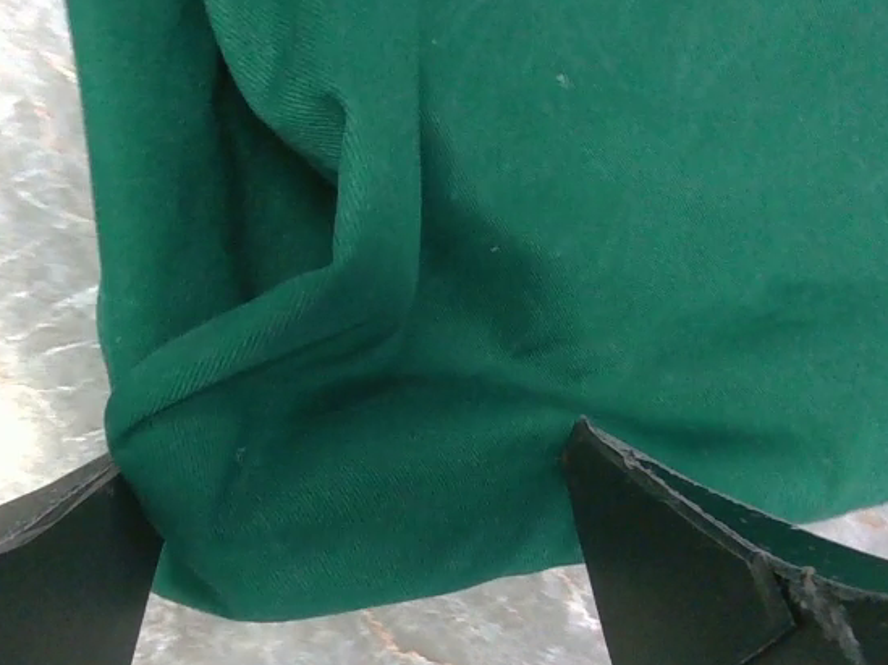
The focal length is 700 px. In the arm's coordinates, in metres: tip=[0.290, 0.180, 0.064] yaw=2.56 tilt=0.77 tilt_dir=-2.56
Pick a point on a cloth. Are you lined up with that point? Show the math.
Cloth: at (502, 204)
Going straight down, the gripper lands at: (368, 442)
Gap right in the picture ≈ 0.044 m
Gap up in the picture ≈ 0.052 m
Picture right, in the arm's axes = (cos(yaw), sin(yaw)) = (cos(2.56), sin(2.56)) = (-0.836, 0.549)
Picture up, in the arm's axes = (-sin(yaw), cos(yaw)) = (-0.549, -0.836)
Move = gap right × picture right + gap up × picture up = 0.044 × (-0.836, 0.549) + 0.052 × (-0.549, -0.836) = (-0.065, -0.019) m
New position = tip + move = (0.290, 0.180) + (-0.065, -0.019) = (0.225, 0.161) m
Distance to move = √((-0.065)² + (-0.019)²) = 0.068 m
Lined up (within 0.02 m)? 0.068 ≥ 0.02, so no
